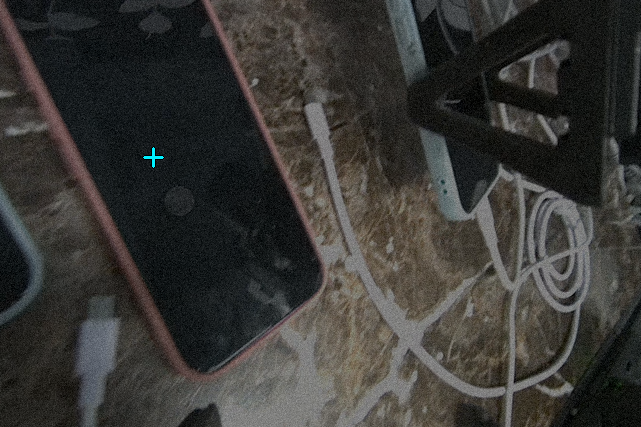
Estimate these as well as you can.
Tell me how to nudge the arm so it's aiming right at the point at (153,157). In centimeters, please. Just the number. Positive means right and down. [-6.9, -3.7]
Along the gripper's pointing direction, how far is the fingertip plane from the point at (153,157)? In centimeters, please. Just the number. 7.6
